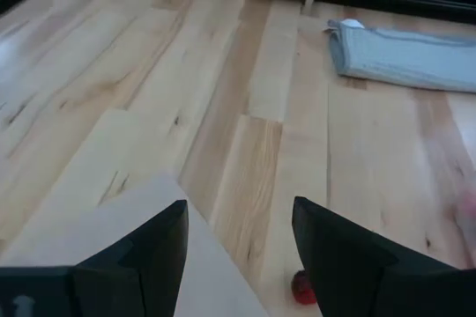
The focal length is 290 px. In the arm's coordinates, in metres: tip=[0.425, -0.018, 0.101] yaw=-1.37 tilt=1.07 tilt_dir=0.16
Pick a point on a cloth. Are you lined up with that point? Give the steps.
Cloth: at (408, 58)
Where the gripper would land, going straight down: (218, 293)
Gap right in the picture: about 0.224 m
Gap up in the picture: about 0.252 m
Picture right, in the arm's axes = (cos(yaw), sin(yaw)) = (cos(-1.37), sin(-1.37)) = (0.199, -0.980)
Picture up, in the arm's axes = (-sin(yaw), cos(yaw)) = (0.980, 0.199)
Move = gap right * picture right + gap up * picture up = 0.224 * (0.199, -0.980) + 0.252 * (0.980, 0.199) = (0.292, -0.169) m
Goal = tip + move = (0.425, -0.018) + (0.292, -0.169) = (0.717, -0.187) m
Length of the move = sqrt(0.292^2 + (-0.169)^2) = 0.337 m
Lined up (within 0.02 m)? 0.337 >= 0.02, so no
